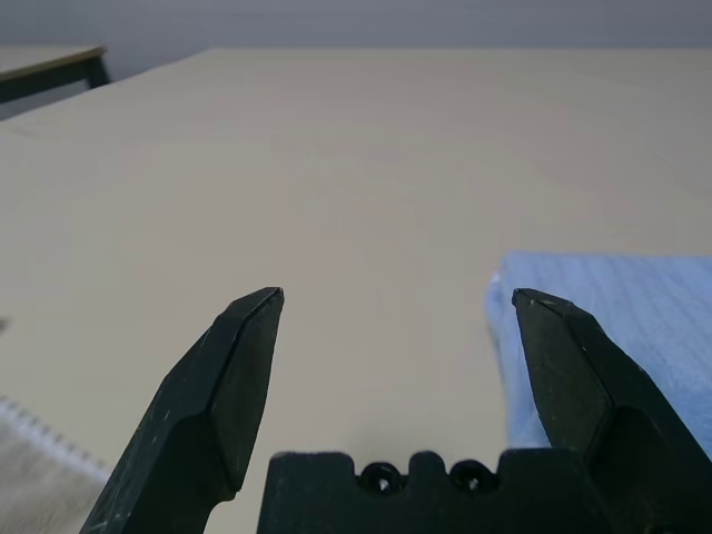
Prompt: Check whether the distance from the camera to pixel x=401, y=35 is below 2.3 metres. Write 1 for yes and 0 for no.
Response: 1

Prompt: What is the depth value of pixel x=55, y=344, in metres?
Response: 0.262 metres

